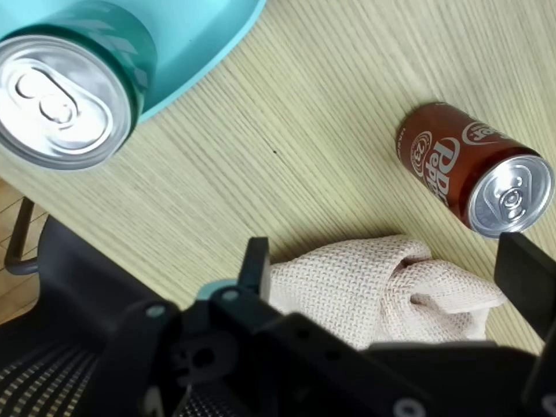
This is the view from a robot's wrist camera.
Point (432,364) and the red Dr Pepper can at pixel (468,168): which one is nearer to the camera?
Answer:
point (432,364)
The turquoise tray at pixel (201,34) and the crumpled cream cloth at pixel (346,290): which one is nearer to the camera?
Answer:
the turquoise tray
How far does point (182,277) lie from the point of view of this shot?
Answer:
about 35.3 centimetres
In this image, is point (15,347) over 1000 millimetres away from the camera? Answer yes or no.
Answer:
no
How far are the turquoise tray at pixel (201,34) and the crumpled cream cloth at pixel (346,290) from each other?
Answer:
about 21.3 centimetres
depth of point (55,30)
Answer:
about 16.3 centimetres
